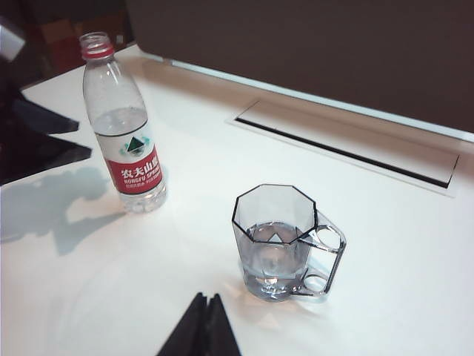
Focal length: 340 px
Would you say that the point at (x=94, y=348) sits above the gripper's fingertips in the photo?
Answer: no
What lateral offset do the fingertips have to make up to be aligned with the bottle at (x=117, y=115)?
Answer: 13.4 centimeters to the left
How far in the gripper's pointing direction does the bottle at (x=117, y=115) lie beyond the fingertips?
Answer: approx. 28.9 centimeters
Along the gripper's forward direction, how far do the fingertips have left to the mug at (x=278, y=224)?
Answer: approx. 23.1 centimeters
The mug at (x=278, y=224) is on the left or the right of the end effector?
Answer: right
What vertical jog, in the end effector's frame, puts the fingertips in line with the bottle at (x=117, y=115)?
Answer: 5.5 centimeters down
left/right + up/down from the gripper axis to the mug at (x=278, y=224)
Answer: 4.6 centimeters to the right and 15.9 centimeters down
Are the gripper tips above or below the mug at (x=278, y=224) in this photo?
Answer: below
